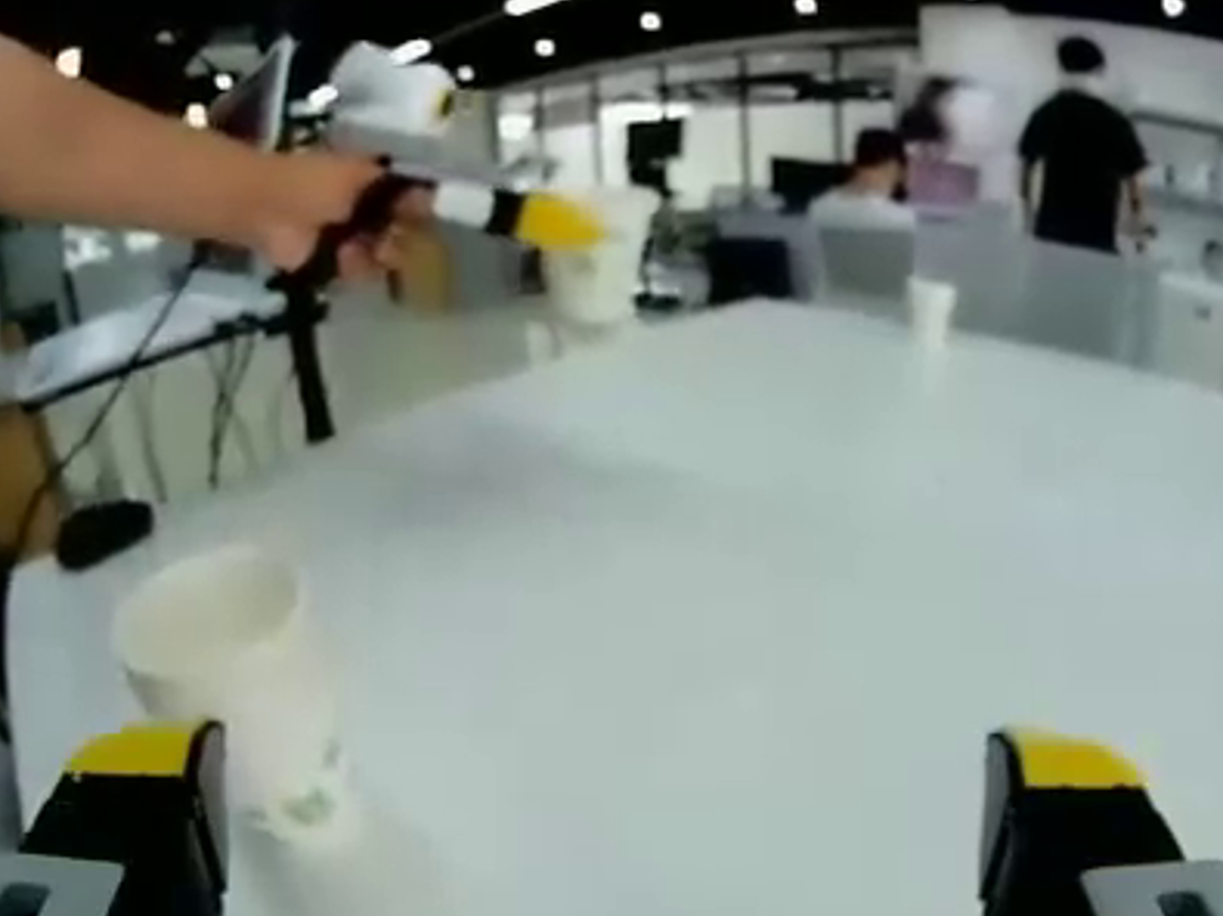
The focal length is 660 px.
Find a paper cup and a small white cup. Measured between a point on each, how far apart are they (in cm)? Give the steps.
Paper cup: at (589, 283), depth ≈ 38.4 cm
Small white cup: at (933, 298), depth ≈ 80.6 cm
Gap across the image ≈ 48.0 cm
Depth gap = 80.6 - 38.4 = 42.2 cm
Straight-line distance = sqrt(gap across the image^2 + depth gap^2) = sqrt(48.0^2 + 42.2^2) = 63.9 cm
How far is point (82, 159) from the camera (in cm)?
24.9
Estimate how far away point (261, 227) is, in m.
0.345
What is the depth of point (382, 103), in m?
0.337
